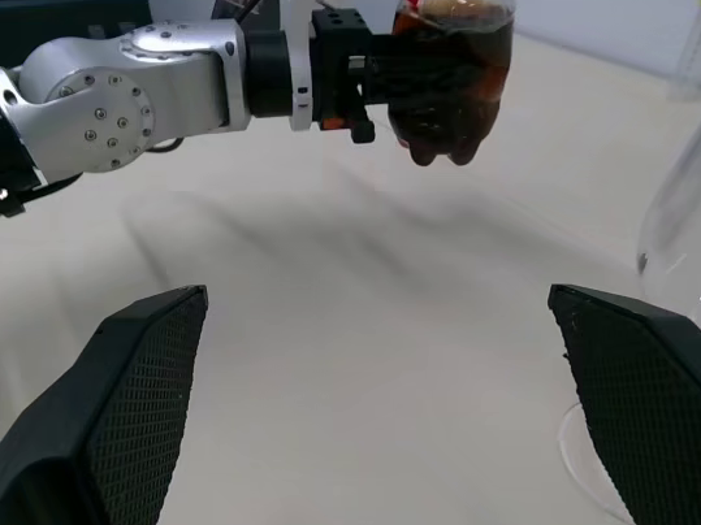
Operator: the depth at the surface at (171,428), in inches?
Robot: It's about 3.1 inches away.
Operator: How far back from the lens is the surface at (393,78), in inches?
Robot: I'd say 11.4 inches.
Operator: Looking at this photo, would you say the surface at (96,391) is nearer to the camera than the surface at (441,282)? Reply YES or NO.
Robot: YES
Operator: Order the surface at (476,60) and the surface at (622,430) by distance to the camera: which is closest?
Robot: Looks like the surface at (622,430).
